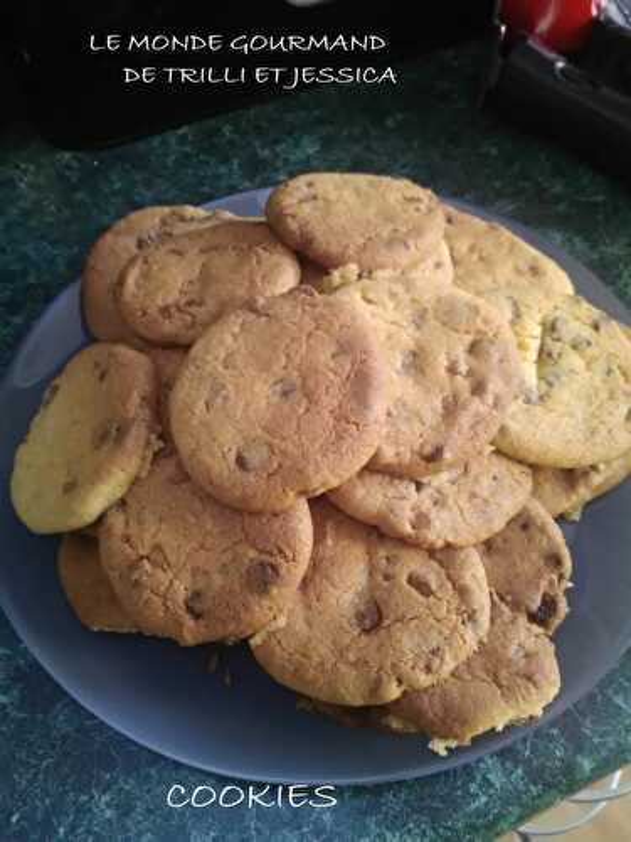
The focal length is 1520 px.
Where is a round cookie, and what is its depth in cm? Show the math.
Pixel: (376, 615)
Edge pixels: (253, 650), (485, 583)
Apparent span = √((485 − 253)² + (650 − 583)²) = 241 px
Real span ≈ 8.2 cm
Depth = focal length × real span / apparent span = 1520 × 8.2 / 241 = 51.7 cm
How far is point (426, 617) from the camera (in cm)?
51.5
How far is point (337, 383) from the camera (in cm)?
51.7
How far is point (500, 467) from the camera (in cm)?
53.9
